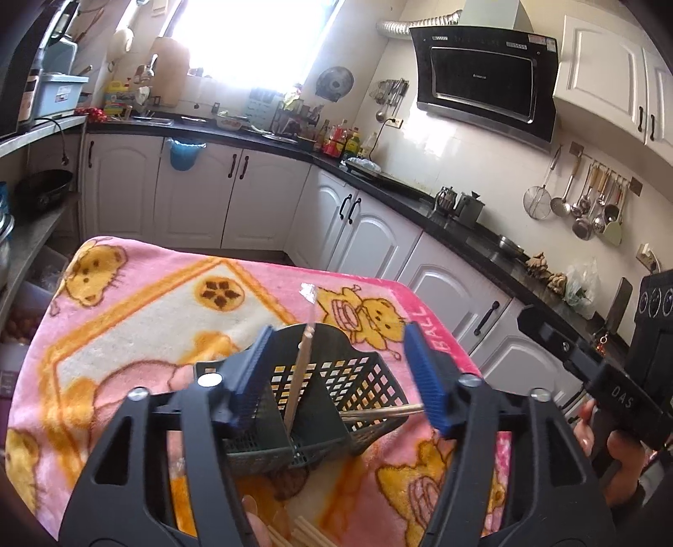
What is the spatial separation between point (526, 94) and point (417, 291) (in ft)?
3.547

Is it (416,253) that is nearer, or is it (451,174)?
(416,253)

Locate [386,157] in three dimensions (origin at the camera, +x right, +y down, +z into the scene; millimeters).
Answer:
(353, -779, 1681)

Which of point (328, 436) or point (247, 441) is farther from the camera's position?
point (247, 441)

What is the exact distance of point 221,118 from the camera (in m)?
1.262

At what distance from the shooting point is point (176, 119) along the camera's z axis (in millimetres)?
1139

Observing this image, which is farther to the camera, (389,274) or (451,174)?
(451,174)

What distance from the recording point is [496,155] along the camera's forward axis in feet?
3.573

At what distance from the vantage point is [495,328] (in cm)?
65.8

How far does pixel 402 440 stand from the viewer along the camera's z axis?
285mm

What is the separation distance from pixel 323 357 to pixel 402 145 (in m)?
1.695

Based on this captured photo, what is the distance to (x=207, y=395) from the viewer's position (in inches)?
2.67

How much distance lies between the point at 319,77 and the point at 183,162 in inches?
49.50

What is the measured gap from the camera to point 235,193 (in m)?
1.254

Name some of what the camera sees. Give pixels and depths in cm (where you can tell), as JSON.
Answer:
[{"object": "dark green mesh utensil holder", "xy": [336, 387]}, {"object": "pink blanket", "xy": [139, 319], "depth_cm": 29.0}, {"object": "pale wooden chopstick", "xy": [299, 378], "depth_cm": 17.8}]

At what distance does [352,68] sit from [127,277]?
2096 millimetres

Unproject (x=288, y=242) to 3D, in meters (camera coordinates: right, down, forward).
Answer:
(-0.299, -0.162, 1.611)

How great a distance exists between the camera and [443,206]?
1.183 m
